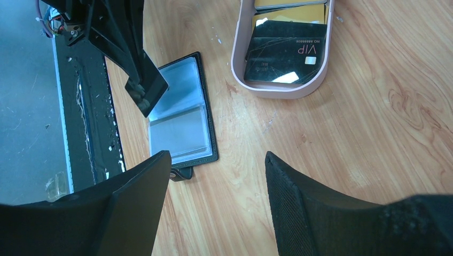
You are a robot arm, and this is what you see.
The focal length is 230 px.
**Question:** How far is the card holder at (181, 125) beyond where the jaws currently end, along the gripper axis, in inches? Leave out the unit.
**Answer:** 4.8

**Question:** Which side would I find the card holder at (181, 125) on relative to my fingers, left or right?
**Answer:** left

